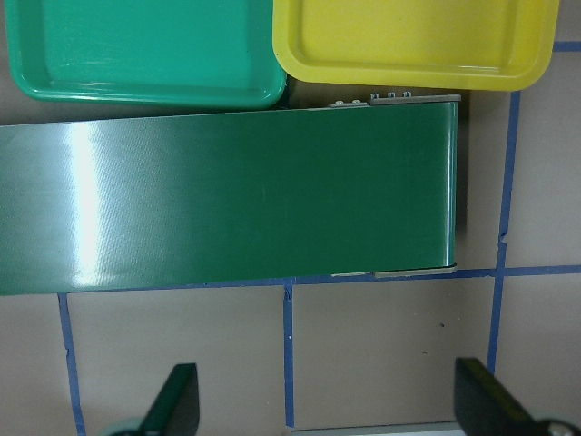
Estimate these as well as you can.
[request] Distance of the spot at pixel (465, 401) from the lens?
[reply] Around 13.6 centimeters.
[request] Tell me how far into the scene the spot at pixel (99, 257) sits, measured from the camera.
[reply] Estimated at 37.6 centimeters.
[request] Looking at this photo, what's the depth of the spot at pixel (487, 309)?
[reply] Looks like 48.0 centimeters.
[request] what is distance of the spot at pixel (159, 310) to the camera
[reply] The camera is 46.3 centimeters from the spot at pixel (159, 310).
